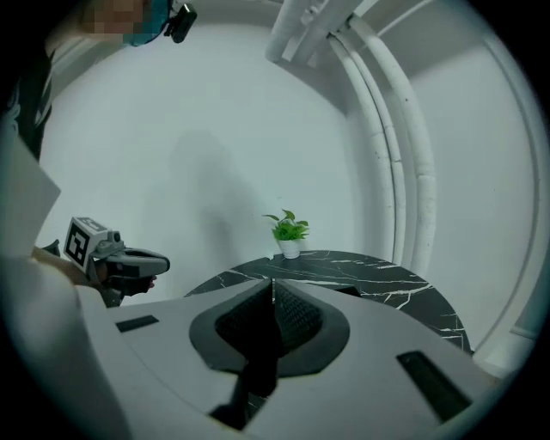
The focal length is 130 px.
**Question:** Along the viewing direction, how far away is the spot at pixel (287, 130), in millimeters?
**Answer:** 633 mm

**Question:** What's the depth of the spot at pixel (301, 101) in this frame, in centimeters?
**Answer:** 63.8 cm

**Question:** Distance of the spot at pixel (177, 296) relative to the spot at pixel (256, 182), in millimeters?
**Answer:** 714 mm

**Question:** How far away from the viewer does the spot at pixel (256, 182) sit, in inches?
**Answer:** 24.2 in

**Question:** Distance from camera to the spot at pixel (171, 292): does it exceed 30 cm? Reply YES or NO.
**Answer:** YES

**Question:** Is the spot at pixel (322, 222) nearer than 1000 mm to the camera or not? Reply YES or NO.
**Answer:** YES

